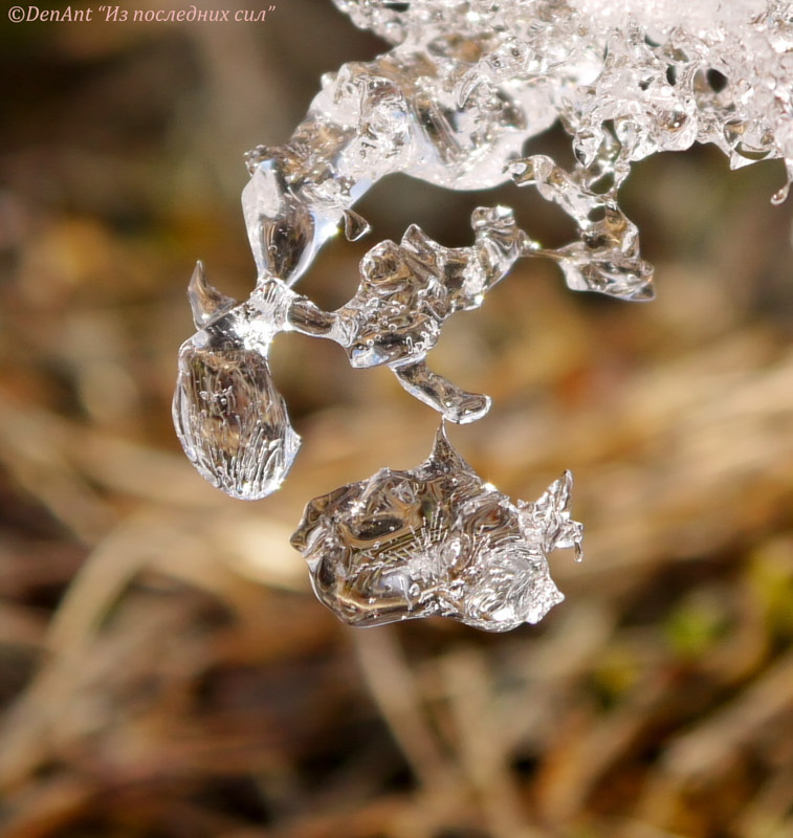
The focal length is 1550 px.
Q: What depth does the camera see the teardrop shaped ice at (centimeters)? A rough figure will do.
A: 14
Q: what depth is point <491, 251> at
Use centimeters. A rough figure will do.
A: 16
Q: Checking: how far is point <615, 37> from my camera right now (centimeters)? A rough figure will do.
A: 15
Q: From the camera, how far is the ice crystal near <435, 546> (centimeters)? A rough figure will do.
A: 15
Q: Report the depth value at point <323, 559>. Use centimeters. A rough figure will do.
A: 15
Q: distance camera point <273, 218>
Use centimeters. A rough figure will do.
A: 15
